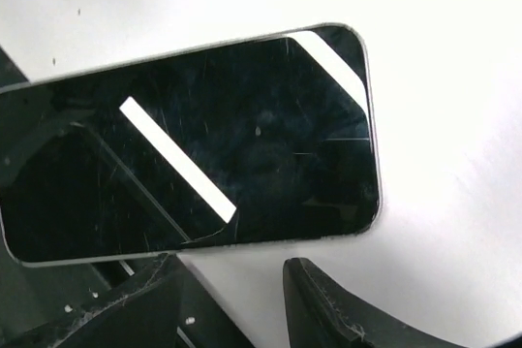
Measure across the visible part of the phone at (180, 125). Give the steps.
Real size ≈ 7.1 cm
Edges: (171, 56), (196, 247)
Size in pixels = √((196 − 171)² + (247 − 56)²) = 193 px
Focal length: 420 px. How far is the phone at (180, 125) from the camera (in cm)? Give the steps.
Depth = focal length × real size / size in pixels = 420 × 7.1 / 193 = 15.5 cm
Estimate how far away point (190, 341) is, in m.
0.17
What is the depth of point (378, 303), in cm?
14.7
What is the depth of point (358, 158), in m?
0.14
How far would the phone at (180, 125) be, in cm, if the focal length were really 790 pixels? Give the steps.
Depth = focal length × real size / size in pixels = 790 × 7.1 / 193 = 29.1 cm
